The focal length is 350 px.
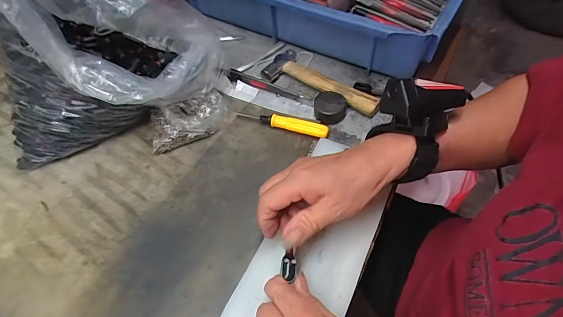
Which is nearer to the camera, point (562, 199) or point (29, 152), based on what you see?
point (562, 199)

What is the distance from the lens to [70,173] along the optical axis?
15.78 inches

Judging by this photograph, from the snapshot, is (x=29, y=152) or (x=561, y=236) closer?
(x=561, y=236)

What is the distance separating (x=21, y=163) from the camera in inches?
15.64

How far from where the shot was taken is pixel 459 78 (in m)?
1.357

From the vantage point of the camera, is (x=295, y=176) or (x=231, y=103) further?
(x=231, y=103)

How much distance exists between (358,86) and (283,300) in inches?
11.55

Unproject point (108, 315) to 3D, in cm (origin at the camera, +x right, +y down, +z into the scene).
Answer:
(-15.4, 14.0, 31.1)

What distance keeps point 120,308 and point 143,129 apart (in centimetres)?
21.3

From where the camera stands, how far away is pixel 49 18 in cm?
33.1

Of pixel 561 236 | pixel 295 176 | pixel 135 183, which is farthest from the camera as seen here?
pixel 135 183

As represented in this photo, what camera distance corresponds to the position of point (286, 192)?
0.287 metres

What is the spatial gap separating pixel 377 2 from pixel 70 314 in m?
0.525

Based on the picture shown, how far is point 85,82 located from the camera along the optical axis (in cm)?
34.9

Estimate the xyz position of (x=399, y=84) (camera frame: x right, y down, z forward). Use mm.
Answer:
(93, -59, 277)

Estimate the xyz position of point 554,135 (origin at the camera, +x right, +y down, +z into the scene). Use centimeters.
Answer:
(18.7, -1.6, 24.0)

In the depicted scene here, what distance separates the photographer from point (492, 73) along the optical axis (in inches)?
52.02

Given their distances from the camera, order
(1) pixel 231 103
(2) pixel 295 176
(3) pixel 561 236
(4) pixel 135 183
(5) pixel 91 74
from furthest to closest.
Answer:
1. (1) pixel 231 103
2. (4) pixel 135 183
3. (5) pixel 91 74
4. (2) pixel 295 176
5. (3) pixel 561 236

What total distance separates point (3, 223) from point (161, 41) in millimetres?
260

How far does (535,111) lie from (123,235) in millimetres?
389

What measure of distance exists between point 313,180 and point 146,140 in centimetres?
24.6

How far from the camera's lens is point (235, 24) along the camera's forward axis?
0.553 meters

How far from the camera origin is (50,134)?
389mm
